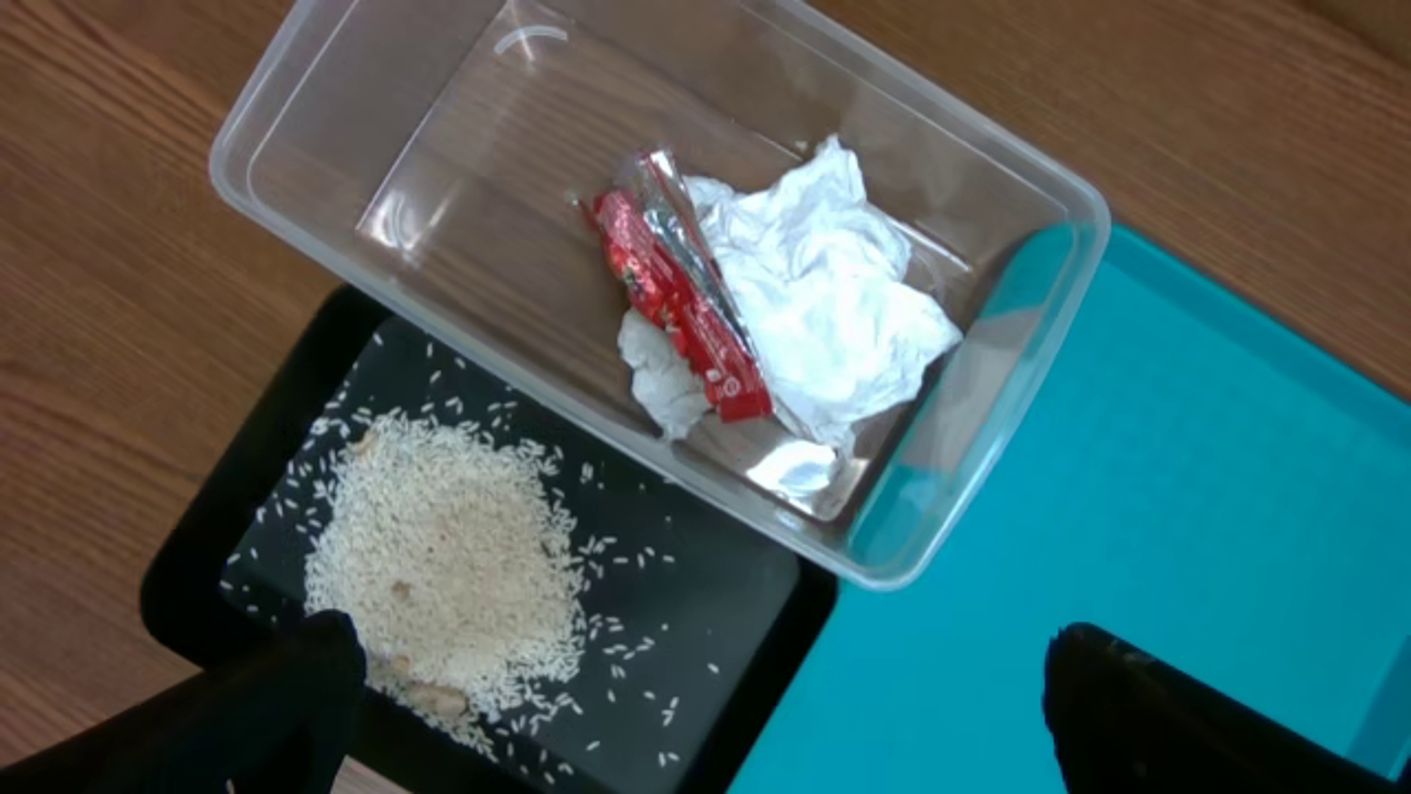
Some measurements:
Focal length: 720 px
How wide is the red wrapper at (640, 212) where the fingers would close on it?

40 millimeters, roughly.

